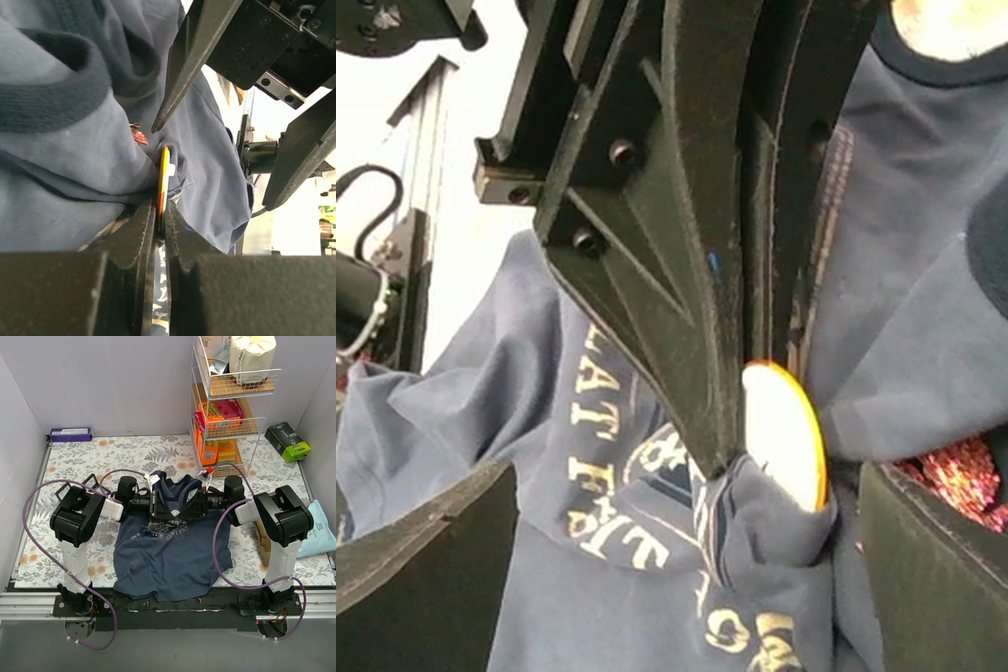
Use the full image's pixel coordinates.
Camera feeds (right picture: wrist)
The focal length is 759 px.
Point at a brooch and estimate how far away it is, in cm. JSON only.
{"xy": [779, 434], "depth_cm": 16.4}
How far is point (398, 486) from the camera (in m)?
0.385
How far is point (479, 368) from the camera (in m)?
0.369
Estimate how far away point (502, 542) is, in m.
0.139
